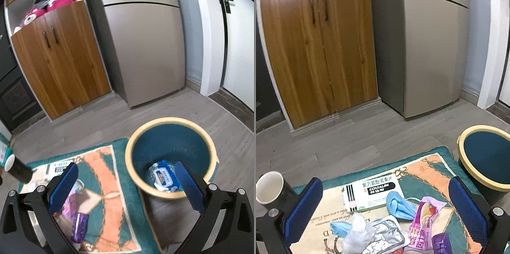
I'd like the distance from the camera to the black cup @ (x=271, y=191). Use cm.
24.2cm.

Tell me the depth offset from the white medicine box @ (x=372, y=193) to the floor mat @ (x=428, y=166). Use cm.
6.7cm.

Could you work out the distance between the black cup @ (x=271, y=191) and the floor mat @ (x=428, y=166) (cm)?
38.3cm.

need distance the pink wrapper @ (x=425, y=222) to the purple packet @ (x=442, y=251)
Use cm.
7.1cm.

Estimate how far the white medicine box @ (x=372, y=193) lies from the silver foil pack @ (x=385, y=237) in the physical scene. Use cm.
11.6cm.

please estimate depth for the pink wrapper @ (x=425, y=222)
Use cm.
24.8cm.

